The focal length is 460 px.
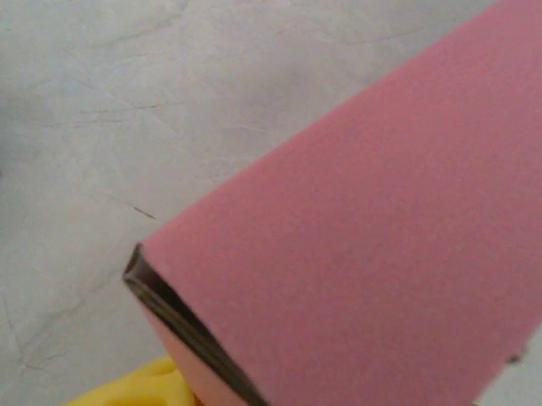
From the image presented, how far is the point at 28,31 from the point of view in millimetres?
237

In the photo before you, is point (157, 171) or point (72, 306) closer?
point (72, 306)

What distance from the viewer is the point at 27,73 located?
0.726ft

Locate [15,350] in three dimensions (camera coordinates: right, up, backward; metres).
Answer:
(-0.088, -0.051, -0.153)

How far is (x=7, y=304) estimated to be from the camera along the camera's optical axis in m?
0.16

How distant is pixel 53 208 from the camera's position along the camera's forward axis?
18.3 centimetres

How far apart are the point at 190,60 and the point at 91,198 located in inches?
3.59

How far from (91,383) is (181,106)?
12.7 centimetres

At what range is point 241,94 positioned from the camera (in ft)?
0.73

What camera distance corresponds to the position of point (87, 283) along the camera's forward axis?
16.8 centimetres

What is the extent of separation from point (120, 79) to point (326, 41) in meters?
0.11

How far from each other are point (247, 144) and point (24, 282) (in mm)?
107

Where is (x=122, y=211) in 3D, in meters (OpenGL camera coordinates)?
(-0.061, -0.004, -0.184)

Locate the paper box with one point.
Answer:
(394, 217)

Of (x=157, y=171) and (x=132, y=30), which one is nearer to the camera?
(x=157, y=171)

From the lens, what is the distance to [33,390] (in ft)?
0.48

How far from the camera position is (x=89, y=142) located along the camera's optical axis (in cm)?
20.2
